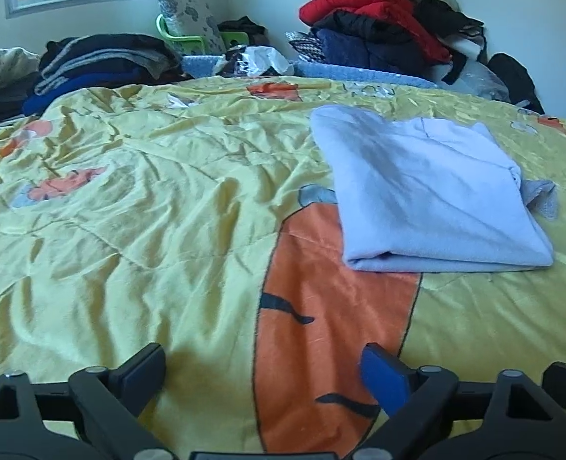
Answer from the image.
Which is nearer to the camera, would you say: point x=211, y=149 or point x=305, y=249? Reply in plain English.
Point x=305, y=249 is nearer.
Need to know the nearer one: point x=365, y=91 or point x=472, y=23. Reply in plain English.
Point x=365, y=91 is closest.
Along the viewing direction, how far away is point x=169, y=94? Reply in plain English.
Roughly 54.2 centimeters from the viewpoint.
Tell me the distance from the camera to point x=6, y=305. Reply in plain English.
16.5 centimeters or so.
